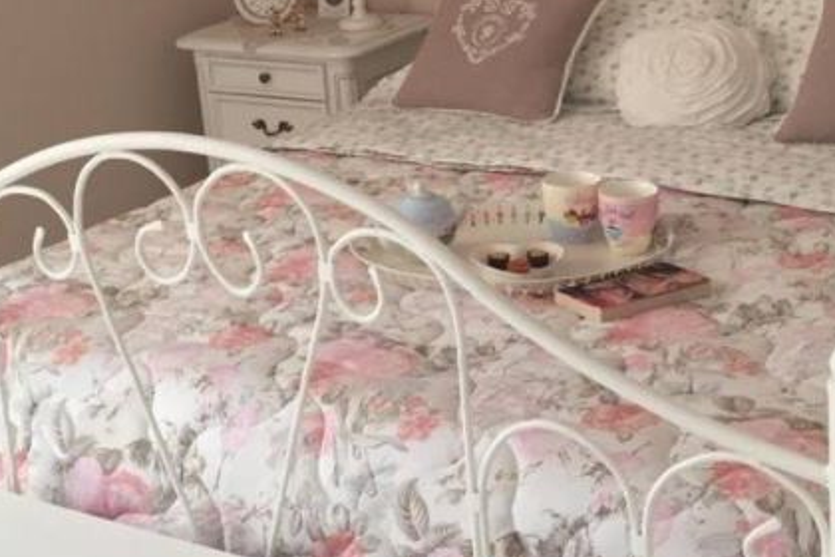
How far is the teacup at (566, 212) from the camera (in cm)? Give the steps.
Opposite edges: (569, 173), (569, 244)
True size ≈ 10.4 cm
Apparent size = 244 - 173 = 71 px
Focal length ≈ 1680 px
Distance from the camera = focal length × true size / apparent size = 1680 × 10.4 / 71 = 246.1 cm
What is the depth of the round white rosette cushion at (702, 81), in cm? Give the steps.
Opposite edges: (614, 76), (772, 76)
True size ≈ 29.2 cm
Apparent size = 772 - 614 = 158 px
Distance from the camera = focal length × true size / apparent size = 1680 × 29.2 / 158 = 310.5 cm
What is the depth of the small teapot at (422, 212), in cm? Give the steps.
Opposite edges: (396, 197), (457, 229)
True size ≈ 10.4 cm
Apparent size = √((457 - 396)² + (229 - 197)²) = 69 px
Distance from the camera = focal length × true size / apparent size = 1680 × 10.4 / 69 = 253.2 cm
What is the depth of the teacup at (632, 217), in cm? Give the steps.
Opposite edges: (628, 179), (628, 255)
True size ≈ 10.8 cm
Apparent size = 255 - 179 = 76 px
Distance from the camera = focal length × true size / apparent size = 1680 × 10.8 / 76 = 238.7 cm
